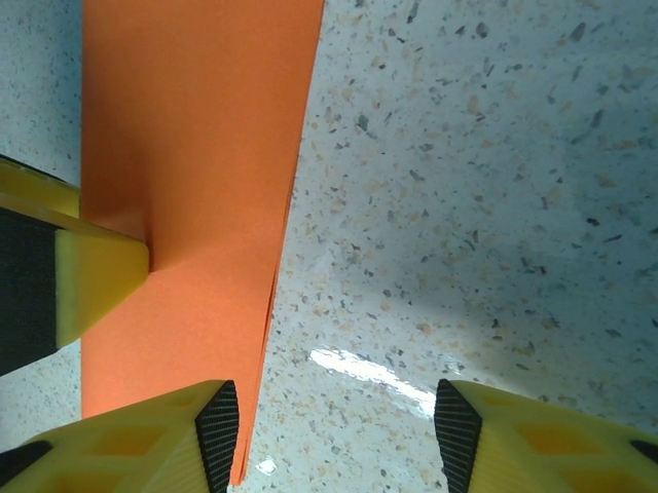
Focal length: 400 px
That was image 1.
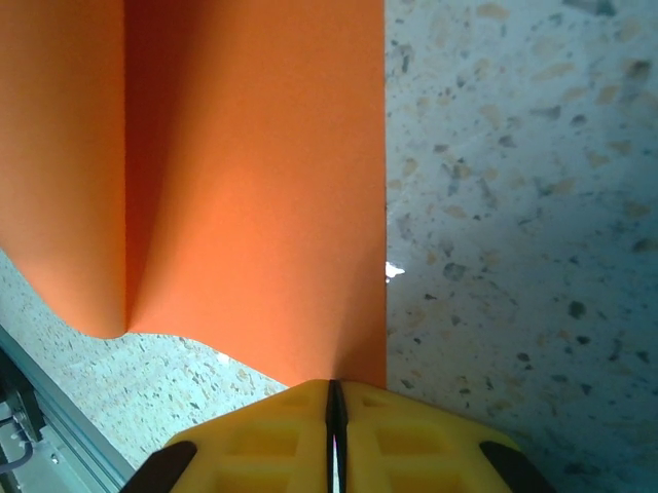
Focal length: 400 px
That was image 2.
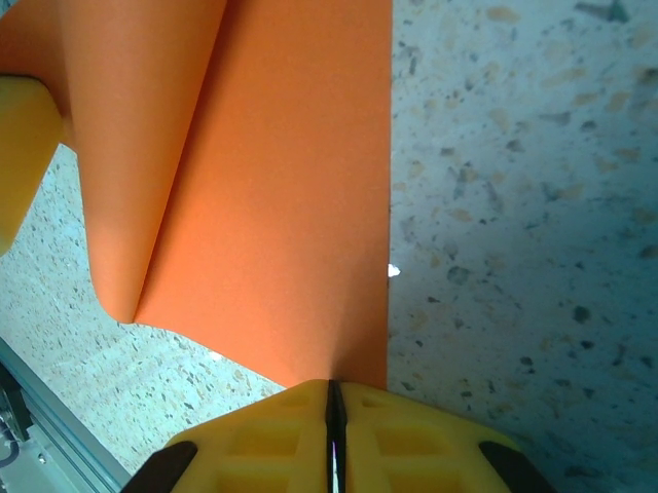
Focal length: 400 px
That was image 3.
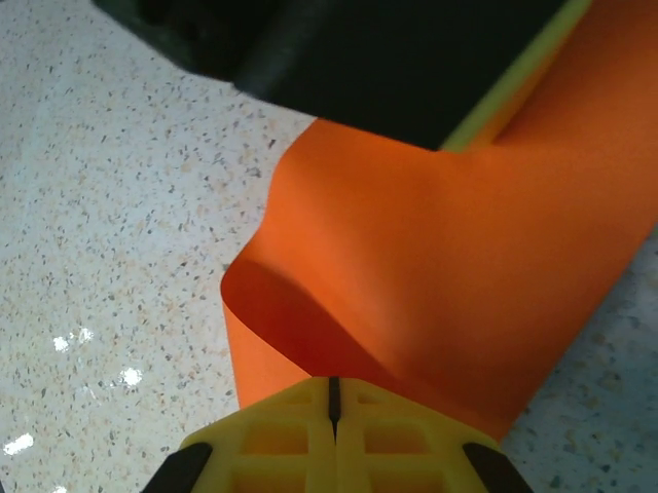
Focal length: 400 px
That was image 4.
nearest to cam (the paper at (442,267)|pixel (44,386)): paper at (442,267)
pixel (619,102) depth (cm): 9
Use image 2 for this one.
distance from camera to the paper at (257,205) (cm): 9
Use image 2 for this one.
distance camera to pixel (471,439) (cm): 6
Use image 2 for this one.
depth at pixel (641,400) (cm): 5
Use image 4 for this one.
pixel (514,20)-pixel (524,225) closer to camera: pixel (514,20)
